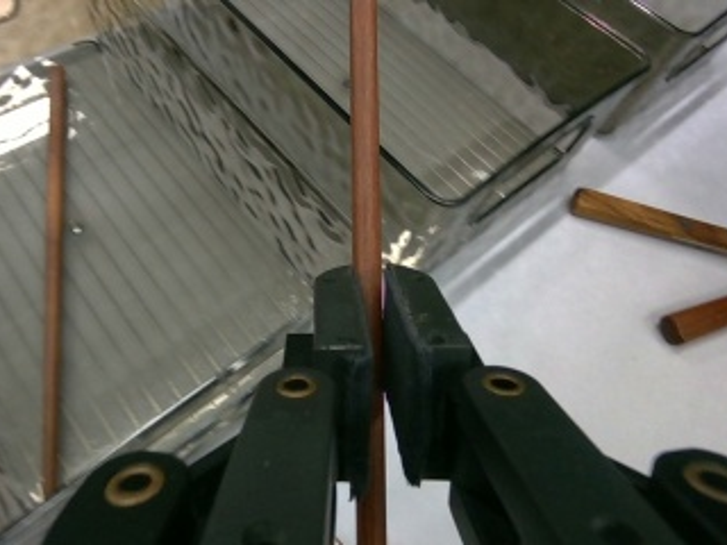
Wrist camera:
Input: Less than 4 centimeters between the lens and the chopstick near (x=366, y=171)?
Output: No.
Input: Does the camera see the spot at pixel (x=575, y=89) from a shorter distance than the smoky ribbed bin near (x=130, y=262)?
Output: No.
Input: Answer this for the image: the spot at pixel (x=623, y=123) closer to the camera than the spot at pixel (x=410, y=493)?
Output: No.
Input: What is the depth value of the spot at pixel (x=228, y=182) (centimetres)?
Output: 25.5 centimeters.
